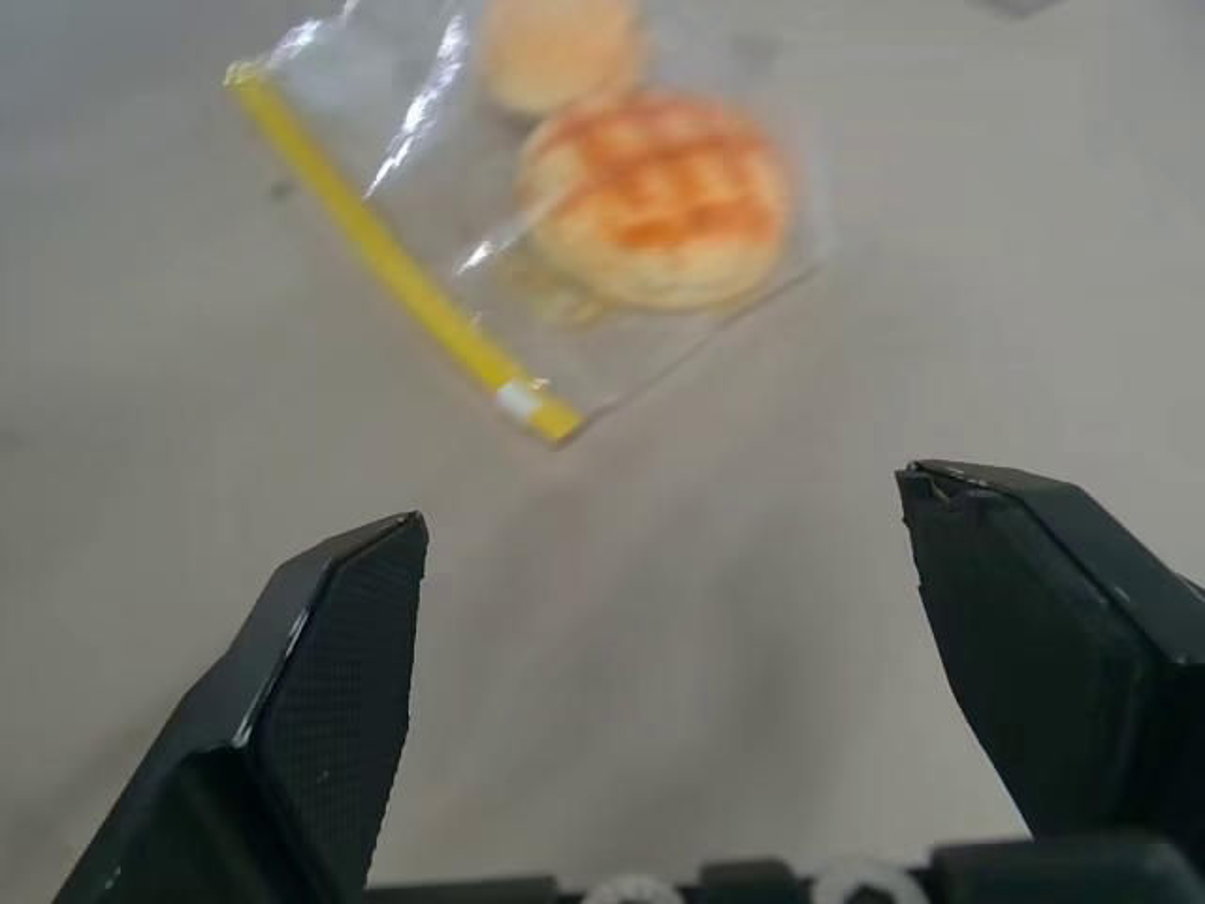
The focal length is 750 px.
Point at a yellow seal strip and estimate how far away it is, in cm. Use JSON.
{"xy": [520, 394], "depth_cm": 19.6}
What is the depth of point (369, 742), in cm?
7.7
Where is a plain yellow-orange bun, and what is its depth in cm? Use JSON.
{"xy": [654, 193], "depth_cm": 21.2}
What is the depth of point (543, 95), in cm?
23.5
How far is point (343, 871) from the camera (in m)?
0.068
